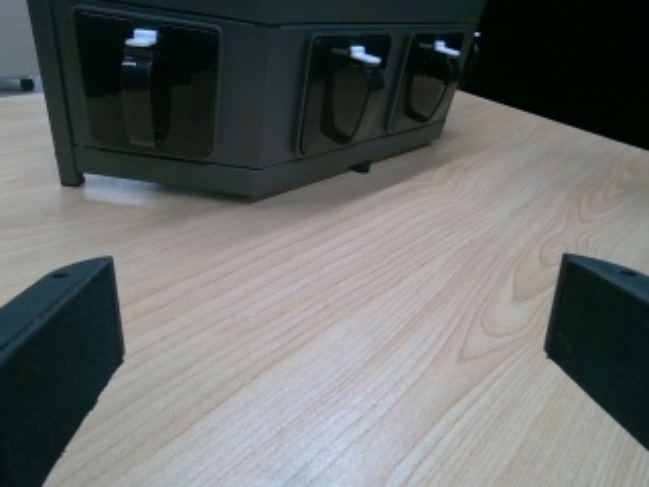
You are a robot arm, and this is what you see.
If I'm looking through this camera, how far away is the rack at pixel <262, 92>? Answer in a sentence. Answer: The range from the camera to the rack at pixel <262, 92> is 0.296 m.
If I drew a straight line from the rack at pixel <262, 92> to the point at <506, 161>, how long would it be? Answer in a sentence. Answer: The segment joining the rack at pixel <262, 92> and the point at <506, 161> has a length of 0.347 m.
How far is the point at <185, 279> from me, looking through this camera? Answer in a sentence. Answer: The distance between the lens and the point at <185, 279> is 0.261 m.
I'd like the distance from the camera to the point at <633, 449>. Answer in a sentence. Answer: The camera is separated from the point at <633, 449> by 0.216 m.
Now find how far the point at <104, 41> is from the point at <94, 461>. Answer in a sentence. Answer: The point at <104, 41> lies at a distance from the point at <94, 461> of about 0.241 m.
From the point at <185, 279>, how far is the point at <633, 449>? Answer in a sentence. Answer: The estimated distance from the point at <633, 449> to the point at <185, 279> is 0.243 m.
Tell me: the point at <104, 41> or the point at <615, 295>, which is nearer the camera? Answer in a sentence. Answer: Out of the point at <104, 41> and the point at <615, 295>, closest to the camera is the point at <615, 295>.
